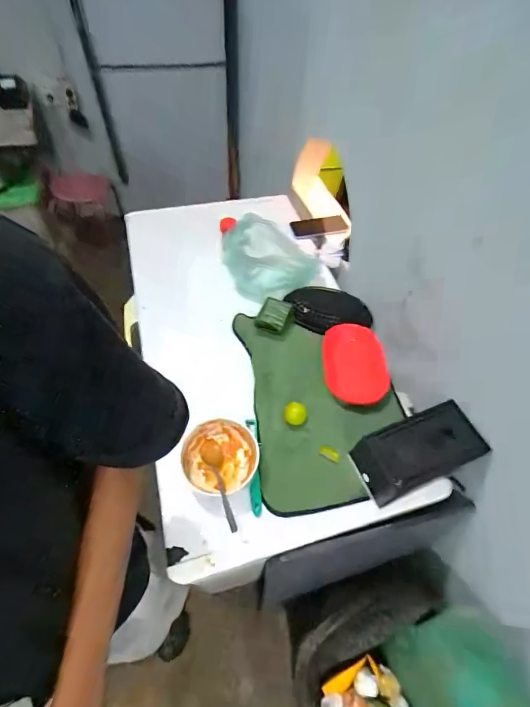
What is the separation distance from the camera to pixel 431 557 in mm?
810

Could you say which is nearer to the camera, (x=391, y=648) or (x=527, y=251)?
(x=527, y=251)

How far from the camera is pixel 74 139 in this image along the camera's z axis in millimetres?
1382

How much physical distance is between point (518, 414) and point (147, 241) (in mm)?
1019

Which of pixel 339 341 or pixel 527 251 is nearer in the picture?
pixel 527 251

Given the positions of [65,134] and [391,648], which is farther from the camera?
[65,134]

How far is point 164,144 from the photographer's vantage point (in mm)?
1268

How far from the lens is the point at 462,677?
567mm

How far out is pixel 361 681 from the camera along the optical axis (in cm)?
70.2

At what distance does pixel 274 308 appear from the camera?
2.565 ft

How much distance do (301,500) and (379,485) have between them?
5.84 inches

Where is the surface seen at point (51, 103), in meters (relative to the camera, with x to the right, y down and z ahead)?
(-0.810, -0.949, 1.342)

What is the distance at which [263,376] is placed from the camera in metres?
0.775

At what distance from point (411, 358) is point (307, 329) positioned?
26.5 cm

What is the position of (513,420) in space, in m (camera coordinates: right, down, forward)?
(0.636, 0.172, 0.903)

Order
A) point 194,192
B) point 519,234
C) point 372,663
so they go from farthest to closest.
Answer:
point 194,192, point 372,663, point 519,234

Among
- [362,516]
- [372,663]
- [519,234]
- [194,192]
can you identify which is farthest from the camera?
[194,192]

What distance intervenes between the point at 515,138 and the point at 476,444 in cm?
45.2

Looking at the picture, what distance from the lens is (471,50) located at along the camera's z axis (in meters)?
0.177

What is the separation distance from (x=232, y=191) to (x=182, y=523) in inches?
40.20

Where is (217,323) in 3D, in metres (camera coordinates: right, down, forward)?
(-0.107, -0.067, 0.797)

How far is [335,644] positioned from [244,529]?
375mm

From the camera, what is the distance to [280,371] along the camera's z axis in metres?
0.906
